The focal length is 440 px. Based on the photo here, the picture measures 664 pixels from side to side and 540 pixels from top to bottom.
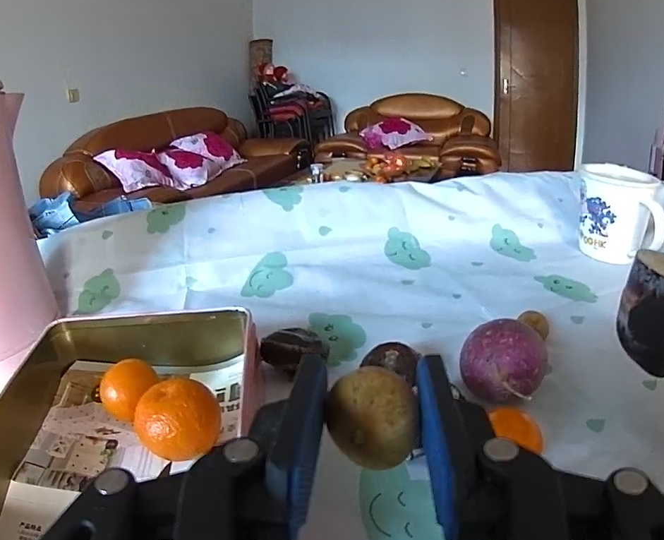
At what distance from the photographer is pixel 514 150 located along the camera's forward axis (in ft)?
13.086

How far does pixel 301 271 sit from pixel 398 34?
167.74 inches

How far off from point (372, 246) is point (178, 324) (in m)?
0.241

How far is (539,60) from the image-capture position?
358.0 cm

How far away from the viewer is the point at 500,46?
3.644 m

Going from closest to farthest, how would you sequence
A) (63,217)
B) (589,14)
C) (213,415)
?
(213,415) → (63,217) → (589,14)

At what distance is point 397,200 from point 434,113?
3.577 metres

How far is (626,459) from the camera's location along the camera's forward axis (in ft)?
0.573

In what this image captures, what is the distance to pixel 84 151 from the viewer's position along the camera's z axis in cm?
232.1

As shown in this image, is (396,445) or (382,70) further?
(382,70)

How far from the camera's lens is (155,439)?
19.1 centimetres

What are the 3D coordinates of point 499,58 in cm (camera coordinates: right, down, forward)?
(163.8, -211.7, 369.0)

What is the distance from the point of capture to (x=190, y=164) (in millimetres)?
2624

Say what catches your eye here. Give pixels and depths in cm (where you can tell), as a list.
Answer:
- purple-red round fruit [502, 360]: 21.7 cm
- small kumquat [534, 322]
- yellow-brown round fruit [370, 423]: 10.2 cm
- white mug [617, 215]: 37.5 cm
- dark passion fruit [391, 358]

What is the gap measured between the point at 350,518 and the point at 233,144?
3.632m

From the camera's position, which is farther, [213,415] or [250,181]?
[250,181]

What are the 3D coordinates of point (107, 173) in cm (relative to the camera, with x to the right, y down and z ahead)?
(-132.7, -55.2, 224.4)

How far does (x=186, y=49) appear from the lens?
3348 mm
